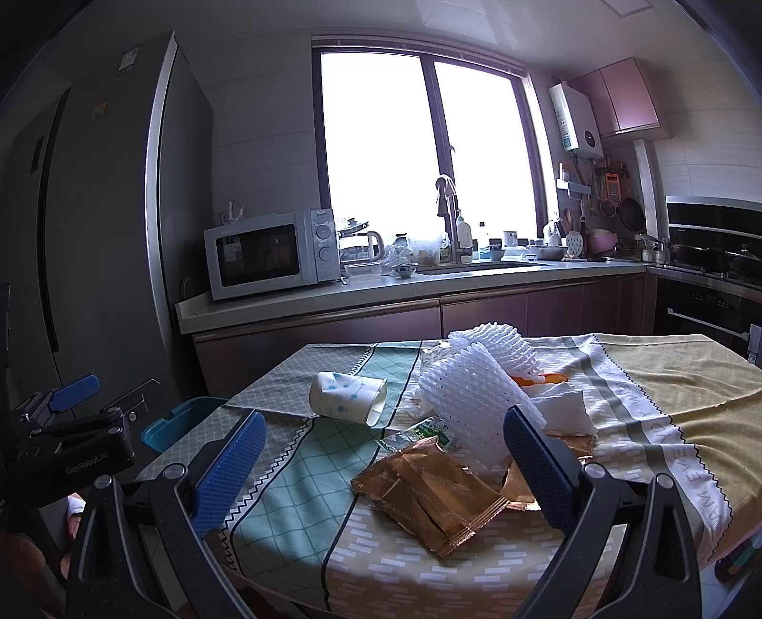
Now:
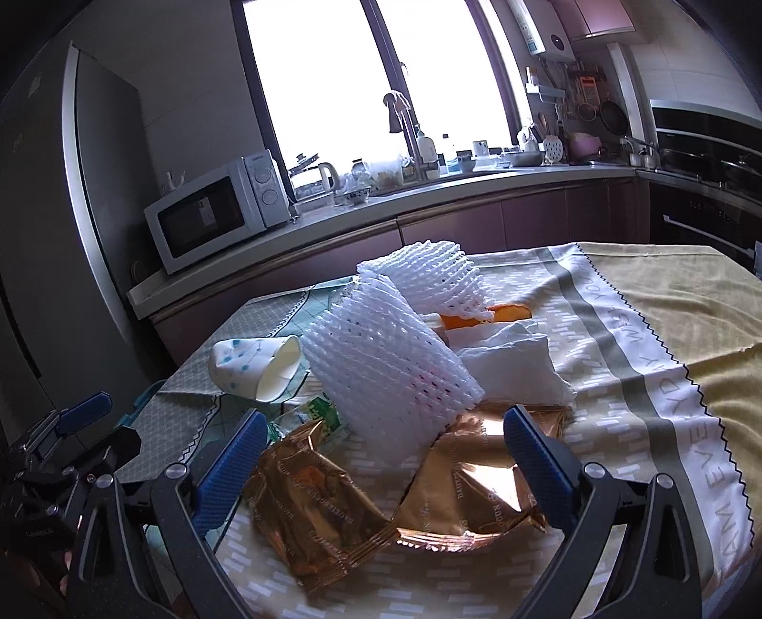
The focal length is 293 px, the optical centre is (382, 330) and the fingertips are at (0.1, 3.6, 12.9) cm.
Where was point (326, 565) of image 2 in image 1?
[457, 531]
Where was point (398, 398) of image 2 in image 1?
[496, 421]
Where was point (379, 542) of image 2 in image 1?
[495, 509]
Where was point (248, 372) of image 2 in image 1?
[358, 400]
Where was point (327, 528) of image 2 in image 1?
[456, 504]
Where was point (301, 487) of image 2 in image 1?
[434, 477]
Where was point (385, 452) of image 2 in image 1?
[485, 458]
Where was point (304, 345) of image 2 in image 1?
[423, 382]
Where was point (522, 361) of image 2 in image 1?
[568, 406]
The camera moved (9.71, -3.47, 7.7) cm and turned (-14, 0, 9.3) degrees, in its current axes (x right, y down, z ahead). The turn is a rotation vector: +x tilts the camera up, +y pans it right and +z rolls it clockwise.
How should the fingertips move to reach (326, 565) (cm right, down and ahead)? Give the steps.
Same point in image 1: (457, 531)
Lens distortion: too large to triangulate
Depth ≈ 11.0 cm
Right of the camera ≈ -2.8 cm
Down from the camera ≈ 11.8 cm
From the fingertips = (right, down, depth) − fingertips = (-2.8, 11.8, 11.0) − (0.1, 3.6, 12.9) = (-2.9, 8.2, -1.9) cm
Is that point where the fingertips would close? no
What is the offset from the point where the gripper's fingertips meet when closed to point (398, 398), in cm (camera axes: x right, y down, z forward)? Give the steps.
Same point in image 1: (496, 421)
Lens distortion: too large to triangulate
Depth ≈ 16.5 cm
Right of the camera = (x − centre x) × depth ÷ focal length = (398 − 382) × 16.5 ÷ 293 = 0.9 cm
Down from the camera = (y − centre y) × depth ÷ focal length = (398 − 330) × 16.5 ÷ 293 = 3.8 cm
From the fingertips = (right, down, depth) − fingertips = (0.9, 3.8, 16.5) − (0.1, 3.6, 12.9) = (0.8, 0.2, 3.6) cm
Is that point where the fingertips would close? no
